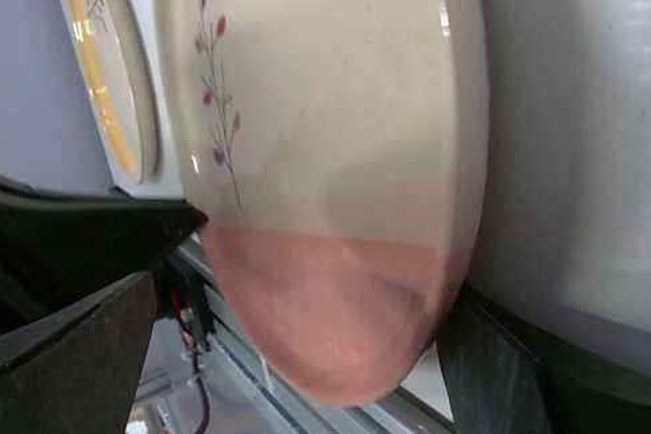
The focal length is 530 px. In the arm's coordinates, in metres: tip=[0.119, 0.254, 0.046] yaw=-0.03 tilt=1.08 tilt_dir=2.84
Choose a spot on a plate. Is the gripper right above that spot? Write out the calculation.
Plate: at (321, 81)
Where the gripper would land: (366, 261)
Gap right in the image: about -0.032 m
Gap up in the image: about 0.044 m
Image right, in the arm's axes = (cos(yaw), sin(yaw)) = (cos(-0.03), sin(-0.03)) = (1.000, -0.030)
Image up, in the arm's axes = (-sin(yaw), cos(yaw)) = (0.030, 1.000)
Move = gap right * image right + gap up * image up = -0.032 * (1.000, -0.030) + 0.044 * (0.030, 1.000) = (-0.031, 0.045) m
New position = tip + move = (0.119, 0.254) + (-0.031, 0.045) = (0.088, 0.299) m
Length of the move = sqrt((-0.031)^2 + 0.045^2) = 0.055 m
Lined up (within 0.02 m)? 0.055 >= 0.02, so no
